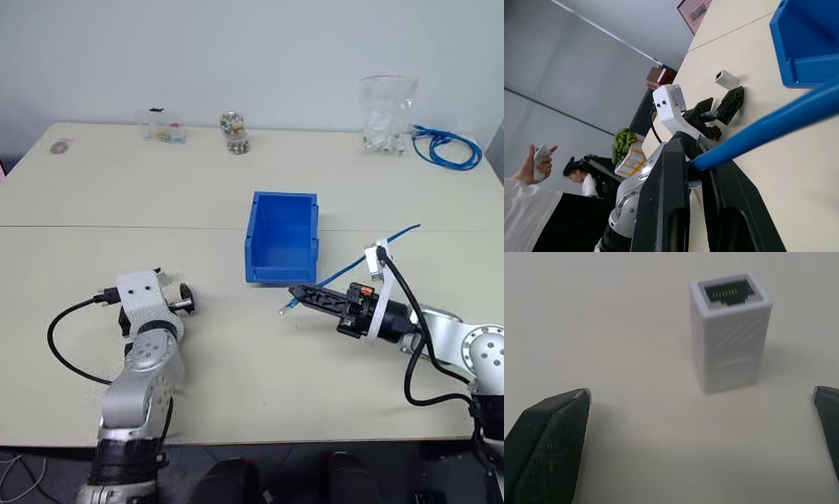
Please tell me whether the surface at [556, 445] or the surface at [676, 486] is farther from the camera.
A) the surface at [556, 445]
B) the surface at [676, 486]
B
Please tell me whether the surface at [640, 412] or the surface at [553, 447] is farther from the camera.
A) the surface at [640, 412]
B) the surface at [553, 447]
A
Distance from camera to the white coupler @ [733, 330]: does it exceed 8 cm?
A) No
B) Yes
B
